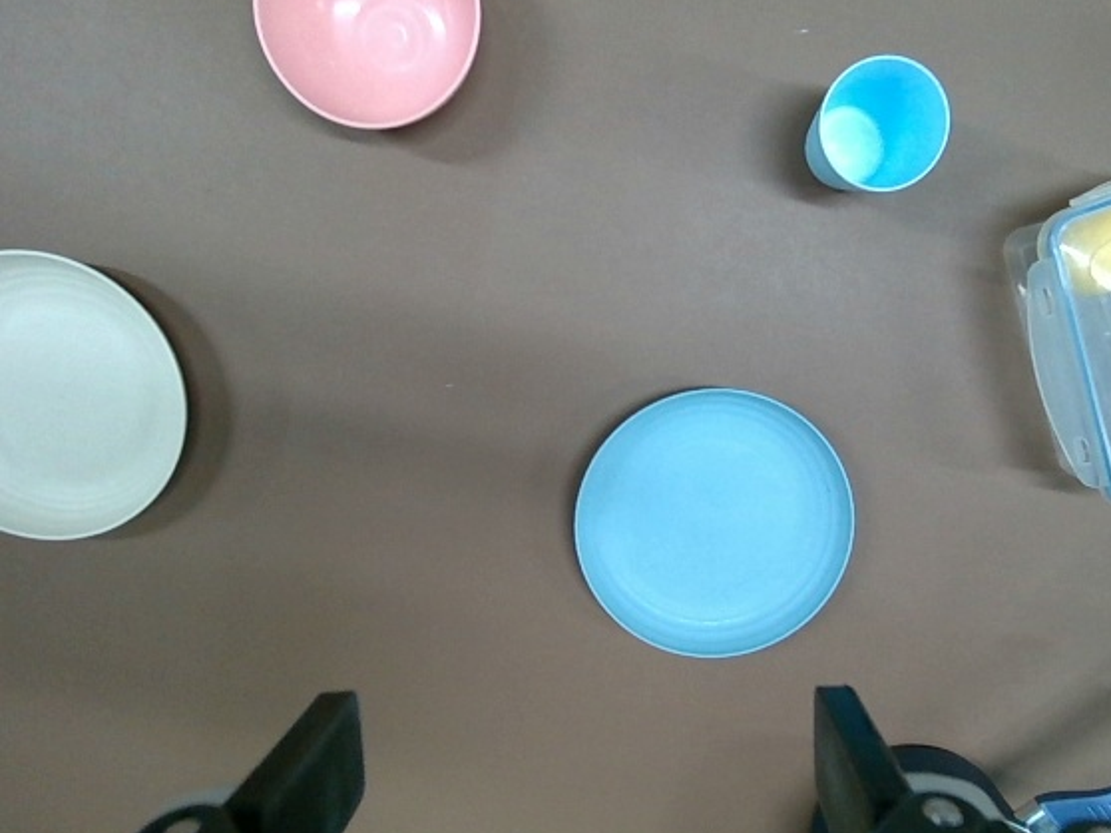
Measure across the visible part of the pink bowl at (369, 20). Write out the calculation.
Physical span ≈ 13.2 cm
Edge pixels: (257, 32), (478, 32)
Span in pixels = 478 − 257 = 221 px
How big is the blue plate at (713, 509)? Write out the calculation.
Physical span ≈ 20.0 cm
Edge pixels: (617, 620), (812, 425)
Span in pixels = √((812 − 617)² + (620 − 425)²) = 276 px
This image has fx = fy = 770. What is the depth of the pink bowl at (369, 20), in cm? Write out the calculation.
Distance from the camera = focal length × physical span ÷ span in pixels = 770 × 13.2 ÷ 221 = 46.0 cm
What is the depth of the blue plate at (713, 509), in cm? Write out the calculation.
Distance from the camera = focal length × physical span ÷ span in pixels = 770 × 20.0 ÷ 276 = 55.8 cm
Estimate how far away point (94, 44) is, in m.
0.503
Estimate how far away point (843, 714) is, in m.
0.133
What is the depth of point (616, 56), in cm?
51.0
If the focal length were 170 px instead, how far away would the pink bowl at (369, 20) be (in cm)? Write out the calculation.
Distance from the camera = focal length × physical span ÷ span in pixels = 170 × 13.2 ÷ 221 = 10.2 cm
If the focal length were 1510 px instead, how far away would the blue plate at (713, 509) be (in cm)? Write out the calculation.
Distance from the camera = focal length × physical span ÷ span in pixels = 1510 × 20.0 ÷ 276 = 109.4 cm
